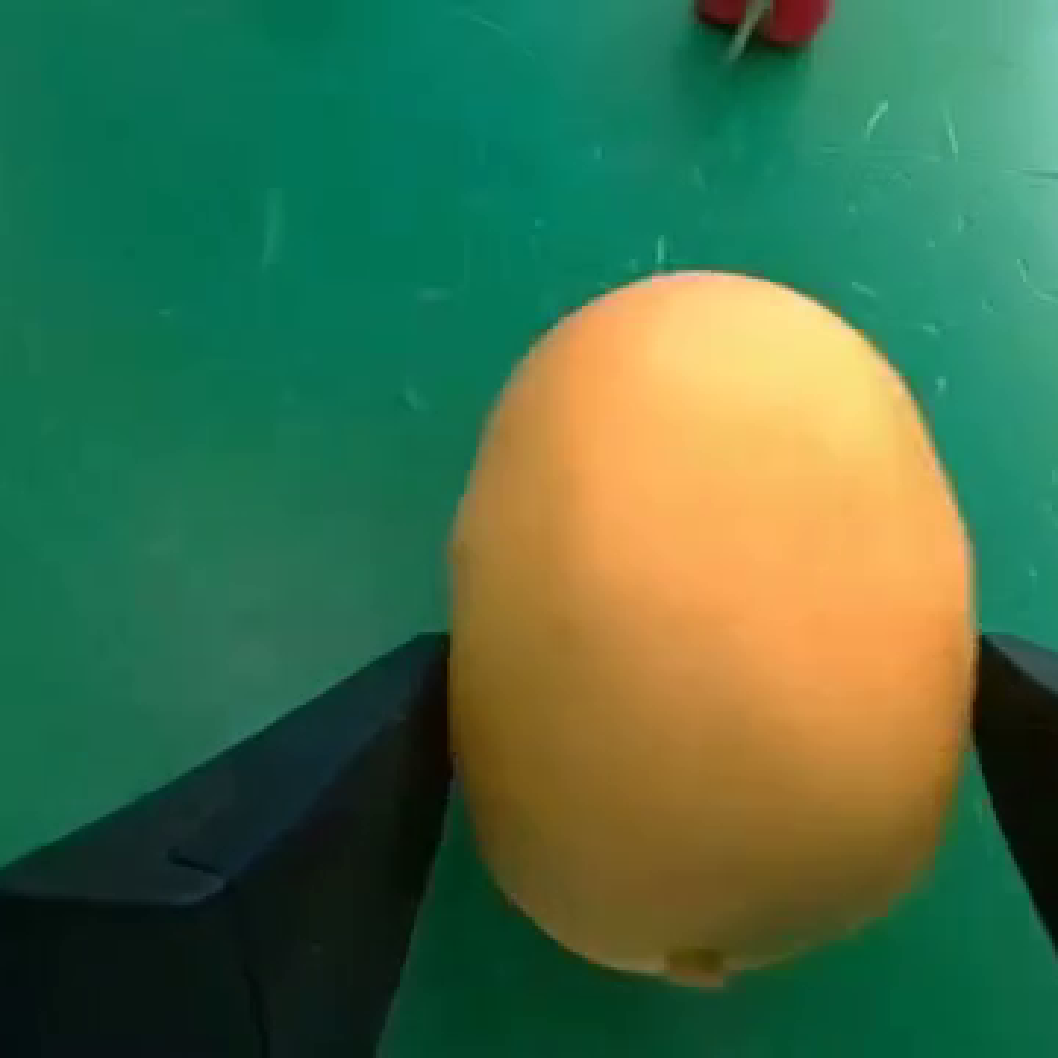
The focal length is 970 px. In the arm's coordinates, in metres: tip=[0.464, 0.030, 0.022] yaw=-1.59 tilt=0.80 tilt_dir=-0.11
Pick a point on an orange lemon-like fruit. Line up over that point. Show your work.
Orange lemon-like fruit: at (712, 615)
Going straight down, the gripper lands at: (747, 695)
Error right in the picture: about -0.008 m
Error up in the picture: about 0.000 m
Picture right, in the arm's axes = (cos(yaw), sin(yaw)) = (cos(-1.59), sin(-1.59)) = (-0.019, -1.000)
Picture up, in the arm's axes = (-sin(yaw), cos(yaw)) = (1.000, -0.019)
Move = error right * picture right + error up * picture up = -0.008 * (-0.019, -1.000) + 0.000 * (1.000, -0.019) = (0.000, 0.008) m
New position = tip + move = (0.464, 0.030) + (0.000, 0.008) = (0.464, 0.038) m
Distance to move = sqrt(0.000^2 + 0.008^2) = 0.008 m
Lined up before the move (within 0.02 m)? 0.008 < 0.02, so yes
